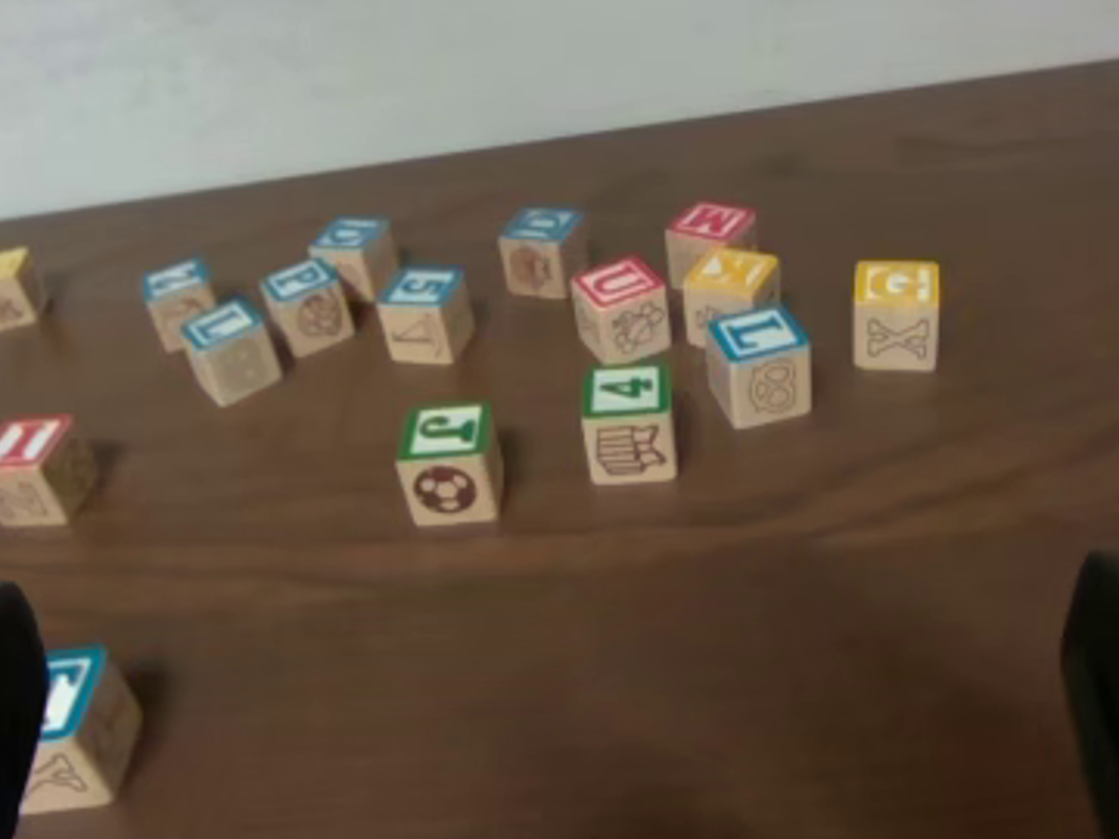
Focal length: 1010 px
> Look at the green-faced cube near [626, 393]: is the yellow-faced cube near [896, 287] to its left or its right in the photo?
right
> Looking at the gripper camera image, is the green-faced cube near [626, 393] wider than 6.4cm? Return a boolean.
false
> Fingers open to 5cm. Is the yellow-faced cube near [896, 287] narrow enough for them? Return a boolean.
true
